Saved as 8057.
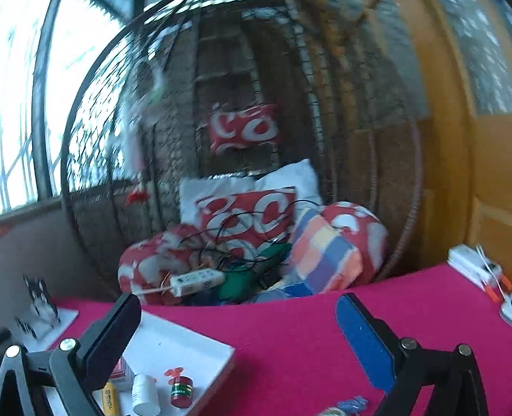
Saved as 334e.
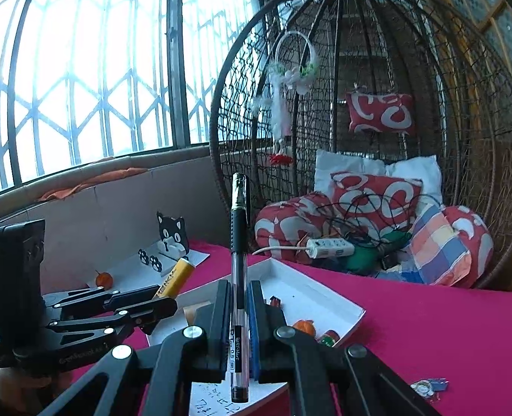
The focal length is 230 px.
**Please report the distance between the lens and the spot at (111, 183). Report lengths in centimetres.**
53.6 cm

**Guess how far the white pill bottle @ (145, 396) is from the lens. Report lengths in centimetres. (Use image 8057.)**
19.6 cm

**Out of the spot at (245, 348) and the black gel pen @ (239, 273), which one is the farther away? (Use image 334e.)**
The black gel pen @ (239, 273)

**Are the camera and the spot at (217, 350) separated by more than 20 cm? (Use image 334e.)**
No

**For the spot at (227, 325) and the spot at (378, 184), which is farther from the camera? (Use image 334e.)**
The spot at (378, 184)

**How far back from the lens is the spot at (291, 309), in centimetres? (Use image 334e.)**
40.0 cm

